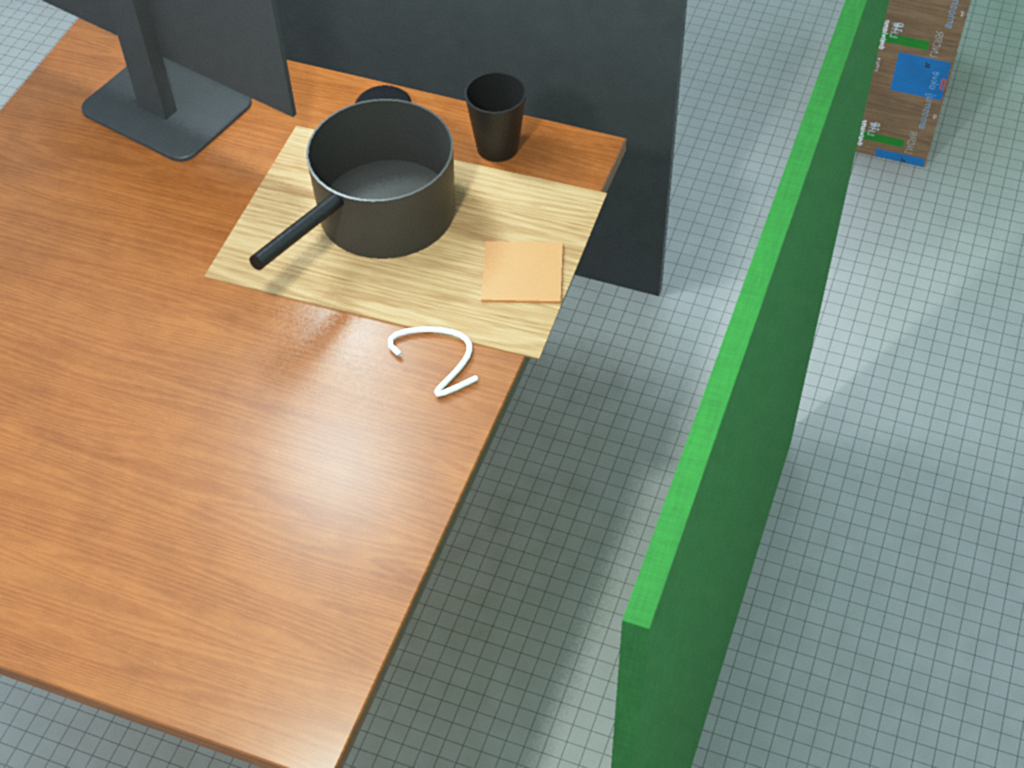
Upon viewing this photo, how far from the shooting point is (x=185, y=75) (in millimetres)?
2239

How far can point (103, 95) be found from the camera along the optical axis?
221.5cm

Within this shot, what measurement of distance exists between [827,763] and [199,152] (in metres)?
1.31

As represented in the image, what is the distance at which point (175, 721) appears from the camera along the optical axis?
1597 mm

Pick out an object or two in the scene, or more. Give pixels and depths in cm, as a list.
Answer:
- cup [496,114]: 203.1 cm

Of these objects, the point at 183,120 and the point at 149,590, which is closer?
the point at 149,590

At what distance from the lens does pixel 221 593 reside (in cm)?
169.4

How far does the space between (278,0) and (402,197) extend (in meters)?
0.80

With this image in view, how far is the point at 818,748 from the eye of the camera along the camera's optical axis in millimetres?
2226

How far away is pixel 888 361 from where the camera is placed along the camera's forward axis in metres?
2.68

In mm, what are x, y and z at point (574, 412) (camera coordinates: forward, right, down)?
(2626, 113, 51)

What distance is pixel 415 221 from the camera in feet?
6.44

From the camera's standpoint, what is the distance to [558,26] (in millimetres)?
2368

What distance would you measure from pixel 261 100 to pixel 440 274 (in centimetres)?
35.9

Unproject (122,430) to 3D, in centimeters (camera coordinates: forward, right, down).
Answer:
(184.1, -49.2, 5.9)

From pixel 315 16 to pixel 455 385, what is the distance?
97.6 cm

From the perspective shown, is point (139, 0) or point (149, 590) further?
point (139, 0)

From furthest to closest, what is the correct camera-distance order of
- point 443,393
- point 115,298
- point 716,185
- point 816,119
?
point 716,185 → point 115,298 → point 443,393 → point 816,119
